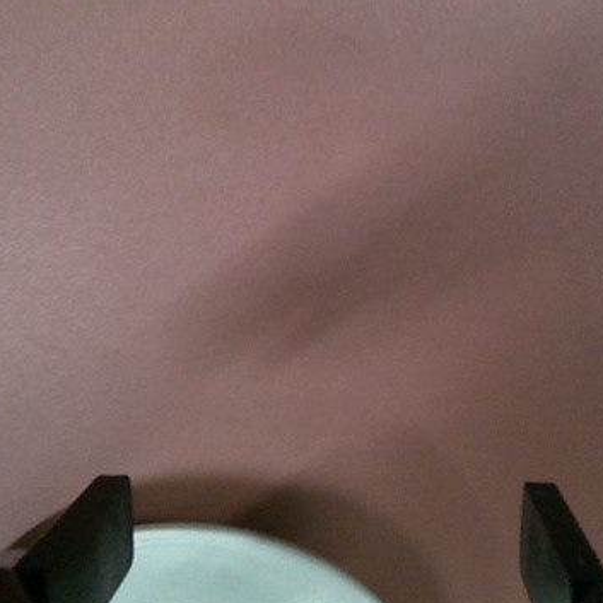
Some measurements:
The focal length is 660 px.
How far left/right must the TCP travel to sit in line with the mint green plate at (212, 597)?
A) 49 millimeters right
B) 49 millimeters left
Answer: B) 49 millimeters left
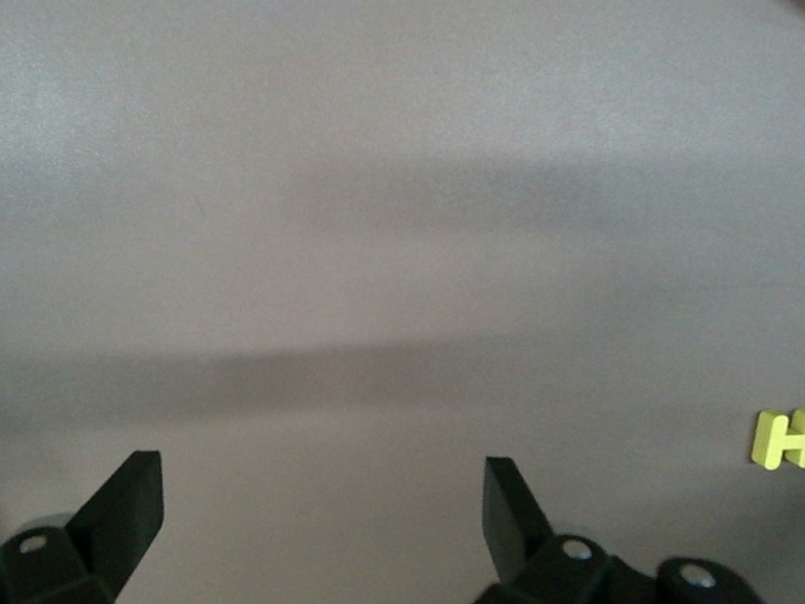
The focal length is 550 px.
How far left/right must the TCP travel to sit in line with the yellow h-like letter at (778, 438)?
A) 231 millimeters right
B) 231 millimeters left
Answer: A) 231 millimeters right
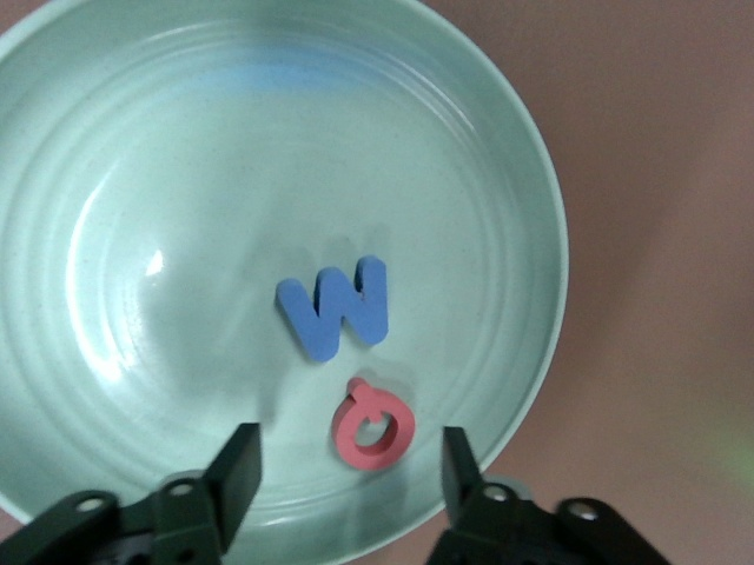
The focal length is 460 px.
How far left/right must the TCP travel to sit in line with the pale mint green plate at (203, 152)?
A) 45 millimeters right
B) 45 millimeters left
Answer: B) 45 millimeters left
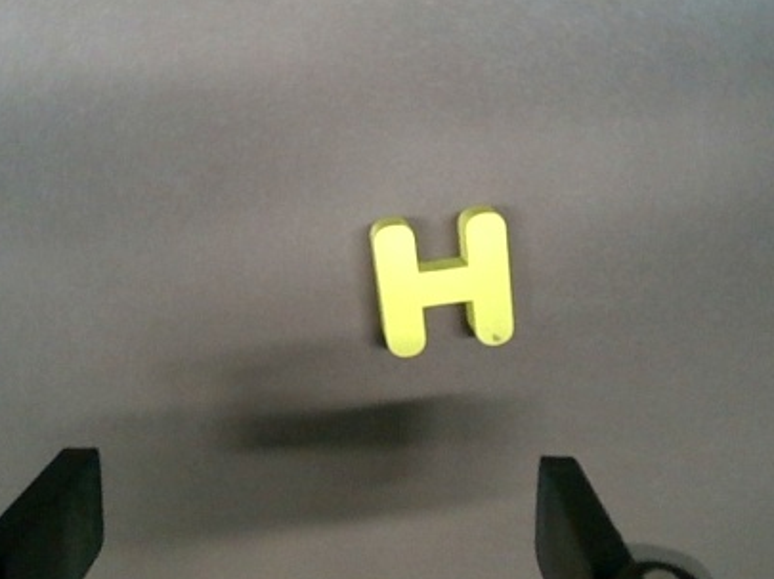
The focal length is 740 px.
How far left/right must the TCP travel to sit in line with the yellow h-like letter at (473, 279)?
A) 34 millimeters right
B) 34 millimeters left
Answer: A) 34 millimeters right
